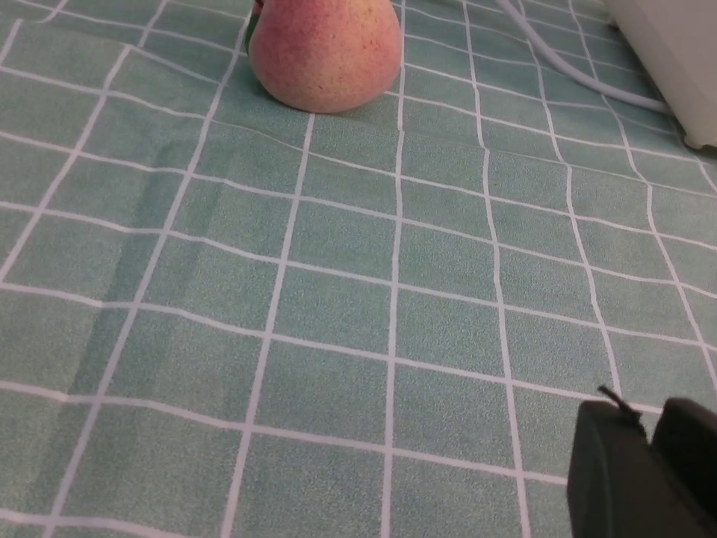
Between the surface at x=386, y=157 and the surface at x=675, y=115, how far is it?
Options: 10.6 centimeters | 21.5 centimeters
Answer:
21.5 centimeters
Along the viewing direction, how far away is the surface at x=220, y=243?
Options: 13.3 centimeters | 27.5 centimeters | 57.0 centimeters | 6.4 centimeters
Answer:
27.5 centimeters
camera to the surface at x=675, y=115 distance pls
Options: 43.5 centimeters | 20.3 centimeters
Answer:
43.5 centimeters
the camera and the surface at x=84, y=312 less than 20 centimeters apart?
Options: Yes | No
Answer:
No
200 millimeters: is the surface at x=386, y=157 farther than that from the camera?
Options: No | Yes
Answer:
Yes
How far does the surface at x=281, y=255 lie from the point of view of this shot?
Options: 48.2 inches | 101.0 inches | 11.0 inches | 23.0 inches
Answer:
11.0 inches
